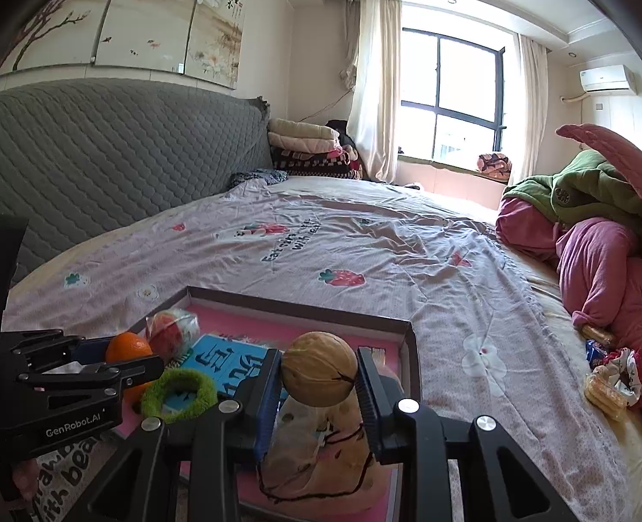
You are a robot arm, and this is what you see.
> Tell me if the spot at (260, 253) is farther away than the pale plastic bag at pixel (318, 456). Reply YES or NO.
YES
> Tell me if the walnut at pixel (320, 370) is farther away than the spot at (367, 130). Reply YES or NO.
NO
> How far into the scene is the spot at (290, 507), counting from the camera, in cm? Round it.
I'd estimate 10 centimetres.
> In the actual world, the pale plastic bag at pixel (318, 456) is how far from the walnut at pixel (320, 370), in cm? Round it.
About 8 centimetres.
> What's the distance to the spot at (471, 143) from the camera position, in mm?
I'd estimate 2800 millimetres.
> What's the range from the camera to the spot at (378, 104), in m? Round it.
2.25 metres from the camera.
